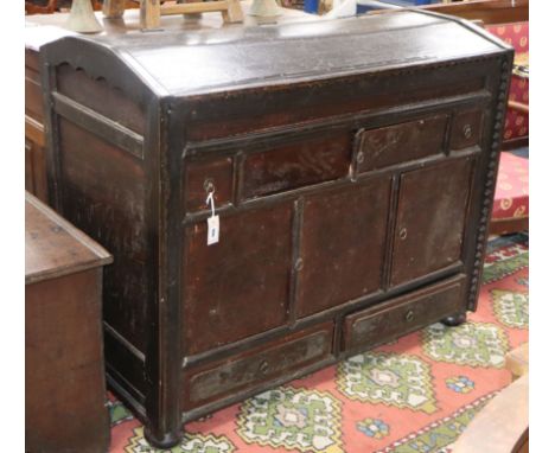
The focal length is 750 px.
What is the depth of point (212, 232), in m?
2.062
